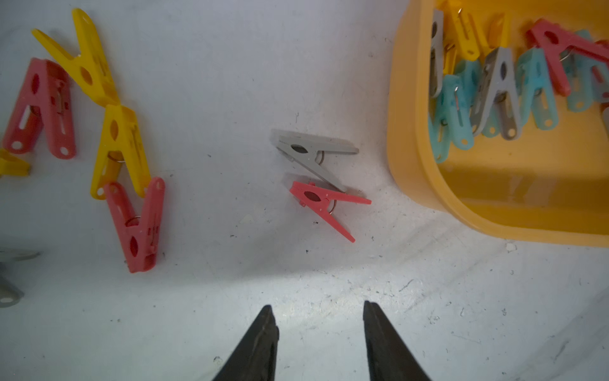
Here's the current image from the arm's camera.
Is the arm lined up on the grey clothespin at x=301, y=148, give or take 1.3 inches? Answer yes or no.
no
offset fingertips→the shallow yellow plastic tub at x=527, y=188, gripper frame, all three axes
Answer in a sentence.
The displacement from the fingertips to the shallow yellow plastic tub at x=527, y=188 in the end-effector frame is 6.6 inches to the right, 0.6 inches up and 3.4 inches forward.
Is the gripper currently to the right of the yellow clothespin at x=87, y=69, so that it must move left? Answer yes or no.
yes
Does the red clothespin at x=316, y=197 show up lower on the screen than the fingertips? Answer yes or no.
No.
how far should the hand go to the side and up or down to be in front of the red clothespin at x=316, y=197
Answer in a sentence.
In the plane at right angles to the fingers, the tool must move to align with the red clothespin at x=316, y=197 by 0.1 inches to the right and 0.8 inches up.
